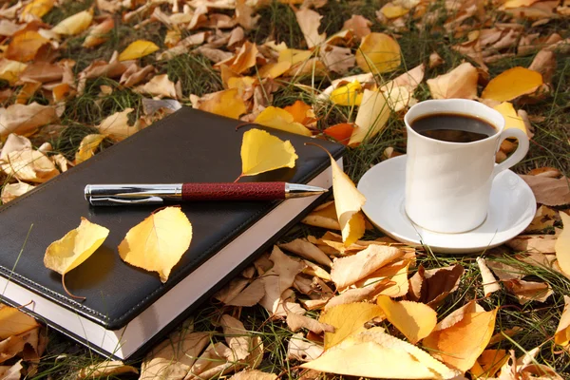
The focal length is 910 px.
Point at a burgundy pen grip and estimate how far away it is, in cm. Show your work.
Location: (234, 191)
Edge pixels: (182, 192), (284, 191)
Span in the image = √((284 − 182)² + (192 − 191)²) = 102 px
Physical span ≈ 6.0 cm
Distance = focal length × physical span / span in the image = 910 × 6.0 / 102 = 53.5 cm
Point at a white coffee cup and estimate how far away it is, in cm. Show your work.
Location: (454, 168)
Edge pixels: (431, 230), (480, 103)
Span in the image = √((480 − 431)² + (230 − 103)²) = 136 px
Physical span ≈ 8.2 cm
Distance = focal length × physical span / span in the image = 910 × 8.2 / 136 = 54.9 cm
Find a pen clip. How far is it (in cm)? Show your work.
Location: (123, 200)
Edge pixels: (89, 201), (163, 200)
Span in the image = √((163 − 89)² + (201 − 200)²) = 74 px
Physical span ≈ 4.4 cm
Distance = focal length × physical span / span in the image = 910 × 4.4 / 74 = 54.1 cm
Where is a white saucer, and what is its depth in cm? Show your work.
Location: (478, 239)
Edge pixels: (366, 201), (531, 220)
Span in the image = √((531 − 366)² + (220 − 201)²) = 166 px
Physical span ≈ 10.5 cm
Distance = focal length × physical span / span in the image = 910 × 10.5 / 166 = 57.6 cm
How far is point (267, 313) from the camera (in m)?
0.538
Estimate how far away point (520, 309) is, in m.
0.519
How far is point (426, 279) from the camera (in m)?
0.524
